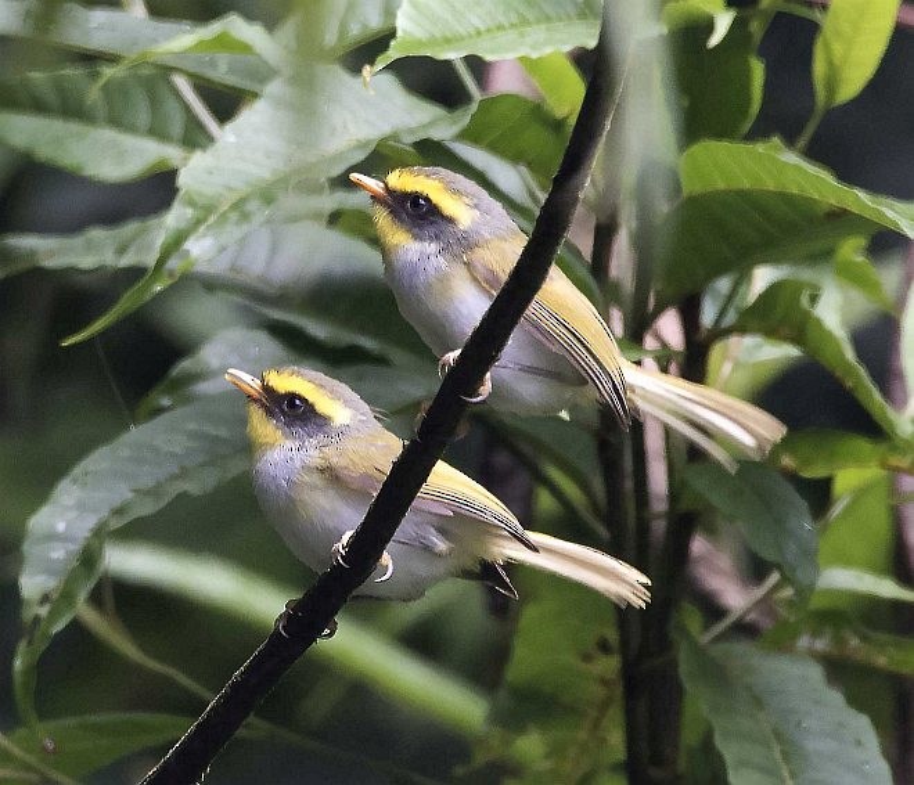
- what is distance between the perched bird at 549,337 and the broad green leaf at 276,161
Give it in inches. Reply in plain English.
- Straight-line distance, the perched bird at 549,337 to the broad green leaf at 276,161: 2.7 inches.
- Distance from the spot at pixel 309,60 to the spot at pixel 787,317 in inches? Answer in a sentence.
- The distance of the spot at pixel 787,317 from the spot at pixel 309,60 is about 10.4 inches.
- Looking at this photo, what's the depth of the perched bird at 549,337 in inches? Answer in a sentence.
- From the lens, the perched bird at 549,337 is about 14.4 inches away.
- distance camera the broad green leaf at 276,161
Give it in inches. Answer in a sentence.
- The broad green leaf at 276,161 sits 15.2 inches from the camera.
